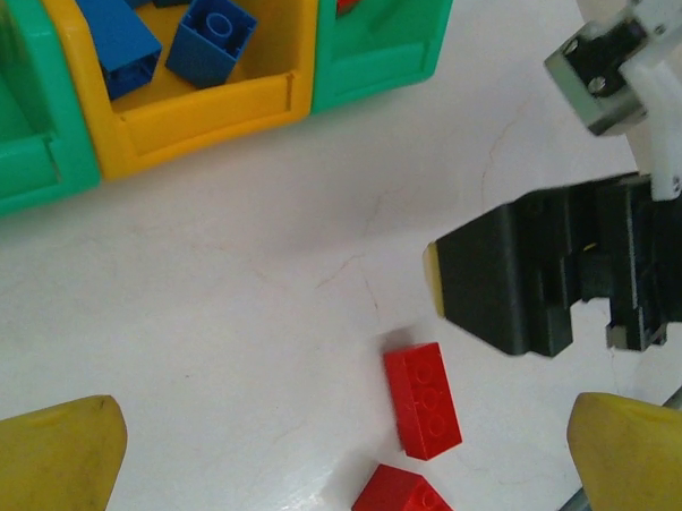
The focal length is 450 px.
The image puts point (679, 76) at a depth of 54 centimeters.
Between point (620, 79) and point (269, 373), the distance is 21 centimeters.
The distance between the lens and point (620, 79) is 17 centimeters.
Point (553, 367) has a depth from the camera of 37 centimeters.
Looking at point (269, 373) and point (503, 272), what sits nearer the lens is point (503, 272).
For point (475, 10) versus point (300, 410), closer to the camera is point (300, 410).
